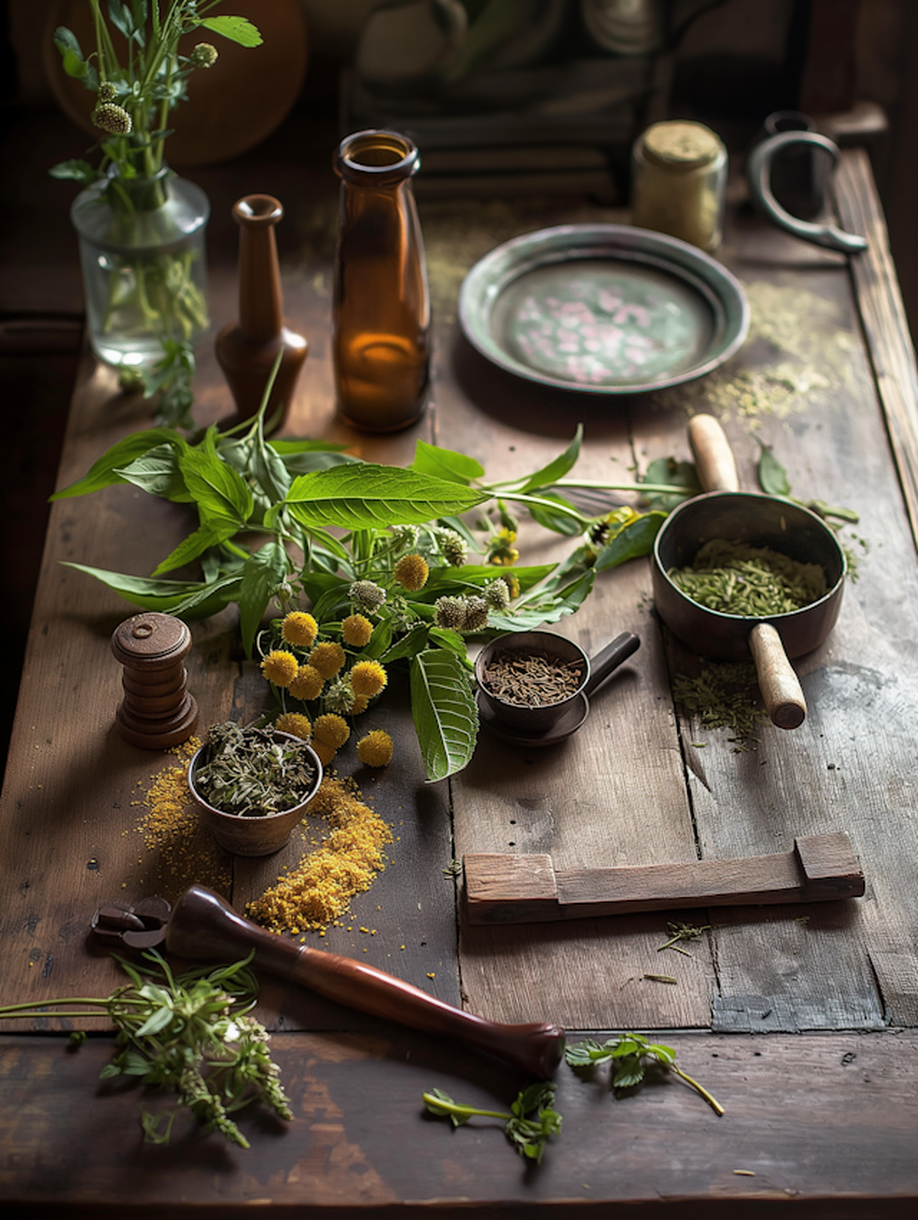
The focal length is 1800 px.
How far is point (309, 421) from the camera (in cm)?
139.5
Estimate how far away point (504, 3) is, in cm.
153.8
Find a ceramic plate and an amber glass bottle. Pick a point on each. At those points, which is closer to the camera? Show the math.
Ceramic plate: at (603, 307), depth ~ 150.8 cm
Amber glass bottle: at (380, 286), depth ~ 130.2 cm
Depths: 130.2 < 150.8
Answer: amber glass bottle
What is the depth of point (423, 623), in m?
1.153
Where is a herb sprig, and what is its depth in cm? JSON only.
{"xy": [631, 1062], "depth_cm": 99.5}
